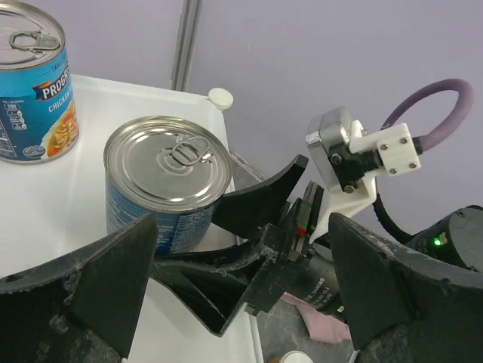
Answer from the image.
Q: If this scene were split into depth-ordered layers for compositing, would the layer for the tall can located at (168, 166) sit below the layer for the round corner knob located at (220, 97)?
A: no
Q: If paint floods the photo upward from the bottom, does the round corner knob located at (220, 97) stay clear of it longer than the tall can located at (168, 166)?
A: yes
